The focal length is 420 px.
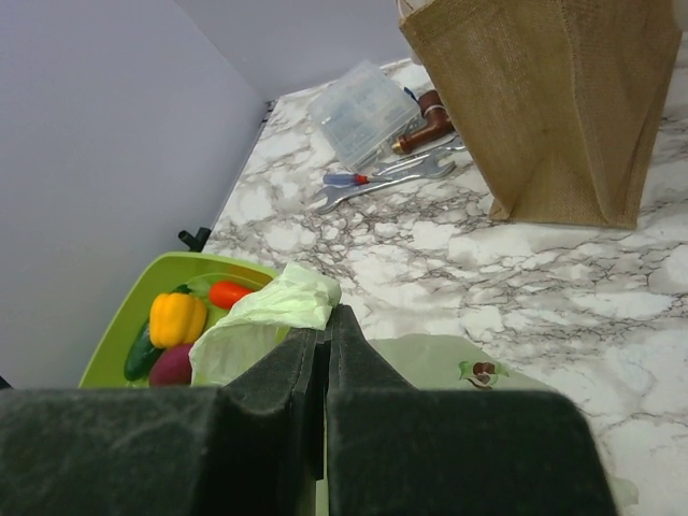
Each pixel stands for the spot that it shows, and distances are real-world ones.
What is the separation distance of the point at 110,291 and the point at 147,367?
0.516 ft

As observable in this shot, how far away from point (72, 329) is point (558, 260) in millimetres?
710

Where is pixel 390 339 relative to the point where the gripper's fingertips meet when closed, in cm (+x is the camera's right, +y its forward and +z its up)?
(5.6, 33.2, -7.0)

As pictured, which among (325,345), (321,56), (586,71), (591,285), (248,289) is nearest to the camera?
(325,345)

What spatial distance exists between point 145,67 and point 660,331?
845mm

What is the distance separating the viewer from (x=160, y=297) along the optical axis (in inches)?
25.11

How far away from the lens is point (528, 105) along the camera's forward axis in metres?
0.38

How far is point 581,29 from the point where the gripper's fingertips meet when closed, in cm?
26.2

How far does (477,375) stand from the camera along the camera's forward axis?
0.40m

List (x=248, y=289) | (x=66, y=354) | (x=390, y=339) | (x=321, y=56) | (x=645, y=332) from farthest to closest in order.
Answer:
(x=321, y=56), (x=66, y=354), (x=248, y=289), (x=390, y=339), (x=645, y=332)

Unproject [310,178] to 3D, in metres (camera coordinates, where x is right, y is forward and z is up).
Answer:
(-0.062, 0.712, 0.137)

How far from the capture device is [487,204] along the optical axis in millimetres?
500

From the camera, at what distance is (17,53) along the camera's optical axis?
1.984ft

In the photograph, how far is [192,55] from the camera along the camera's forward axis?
2.697 feet

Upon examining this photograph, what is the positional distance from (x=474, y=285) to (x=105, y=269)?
0.60m

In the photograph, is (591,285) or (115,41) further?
(115,41)

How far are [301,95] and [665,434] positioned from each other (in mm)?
806

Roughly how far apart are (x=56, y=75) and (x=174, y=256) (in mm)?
330

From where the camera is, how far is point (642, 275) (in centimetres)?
37.5

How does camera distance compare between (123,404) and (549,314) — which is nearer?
(123,404)

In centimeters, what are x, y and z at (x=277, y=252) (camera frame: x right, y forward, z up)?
(-10.8, 66.2, 1.3)

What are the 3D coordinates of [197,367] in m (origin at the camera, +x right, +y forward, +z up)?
(-0.052, 0.145, -0.037)

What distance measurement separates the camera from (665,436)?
315 millimetres

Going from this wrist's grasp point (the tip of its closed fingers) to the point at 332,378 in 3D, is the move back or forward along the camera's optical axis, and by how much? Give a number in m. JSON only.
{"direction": "back", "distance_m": 0.065}

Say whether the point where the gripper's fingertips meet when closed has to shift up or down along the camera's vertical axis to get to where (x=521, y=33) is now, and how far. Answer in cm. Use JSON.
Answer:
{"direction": "up", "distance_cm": 19.3}

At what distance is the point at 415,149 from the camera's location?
0.61m

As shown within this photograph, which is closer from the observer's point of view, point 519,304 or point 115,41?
point 519,304
